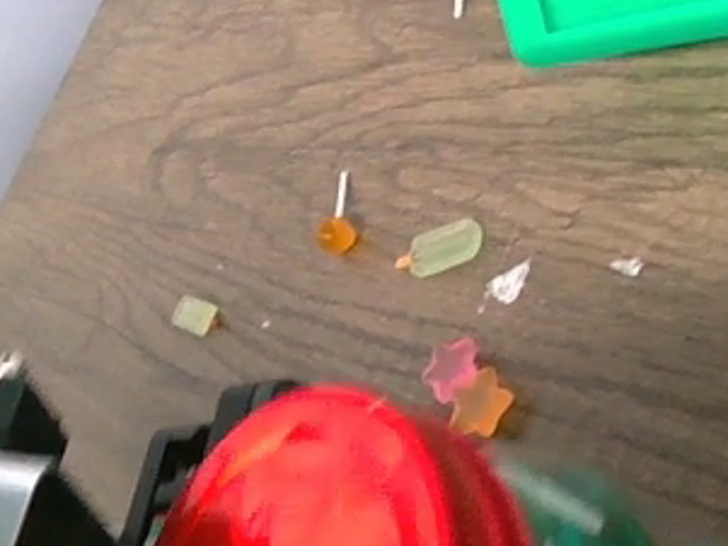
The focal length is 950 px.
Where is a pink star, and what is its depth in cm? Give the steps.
Position in the image: (453, 363)
Edges: (430, 387), (473, 344)
Size in the image = √((473 - 430)² + (387 - 344)²) = 61 px
Real size ≈ 1.9 cm
Depth = focal length × real size / size in the image = 950 × 1.9 / 61 = 29.6 cm
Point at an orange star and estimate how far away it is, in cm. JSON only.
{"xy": [480, 404], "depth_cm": 28.2}
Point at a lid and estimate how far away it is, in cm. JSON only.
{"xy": [339, 525], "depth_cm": 11.5}
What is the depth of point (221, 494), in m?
0.132
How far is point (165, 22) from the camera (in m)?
0.583
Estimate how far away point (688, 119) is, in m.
0.274
